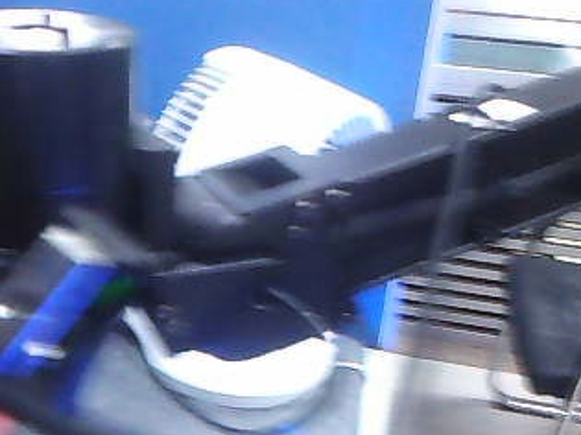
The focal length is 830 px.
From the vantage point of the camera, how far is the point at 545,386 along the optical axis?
160.9cm

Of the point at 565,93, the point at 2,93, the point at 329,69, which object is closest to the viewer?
the point at 2,93

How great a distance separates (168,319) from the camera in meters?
0.260

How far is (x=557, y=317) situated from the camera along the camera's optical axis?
1657 mm

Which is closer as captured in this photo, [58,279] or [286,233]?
[58,279]

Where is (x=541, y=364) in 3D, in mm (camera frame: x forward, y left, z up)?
(1605, -464, -273)

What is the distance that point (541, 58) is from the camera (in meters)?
2.285

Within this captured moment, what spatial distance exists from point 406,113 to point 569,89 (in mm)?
561

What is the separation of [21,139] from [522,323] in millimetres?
1545

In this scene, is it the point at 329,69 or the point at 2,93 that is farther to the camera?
the point at 329,69

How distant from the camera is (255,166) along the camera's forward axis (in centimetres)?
29.5

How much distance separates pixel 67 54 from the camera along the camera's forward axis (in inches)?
8.91

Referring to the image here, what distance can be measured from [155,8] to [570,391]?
3.674 ft

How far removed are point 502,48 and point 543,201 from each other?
207.9 cm

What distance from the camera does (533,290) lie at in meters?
1.756

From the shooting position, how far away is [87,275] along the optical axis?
0.167 m

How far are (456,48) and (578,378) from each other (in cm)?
105.5

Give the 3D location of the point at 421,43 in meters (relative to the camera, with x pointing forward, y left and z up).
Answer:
(0.866, -0.132, 0.177)

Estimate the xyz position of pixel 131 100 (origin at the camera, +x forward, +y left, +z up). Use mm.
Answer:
(248, 48, 35)

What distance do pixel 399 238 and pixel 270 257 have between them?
0.162 feet

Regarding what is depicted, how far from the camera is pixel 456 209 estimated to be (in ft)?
0.988

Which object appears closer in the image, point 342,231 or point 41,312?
point 41,312

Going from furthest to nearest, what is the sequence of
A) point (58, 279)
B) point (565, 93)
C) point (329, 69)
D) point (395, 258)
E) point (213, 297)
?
point (329, 69) > point (565, 93) > point (395, 258) > point (213, 297) > point (58, 279)
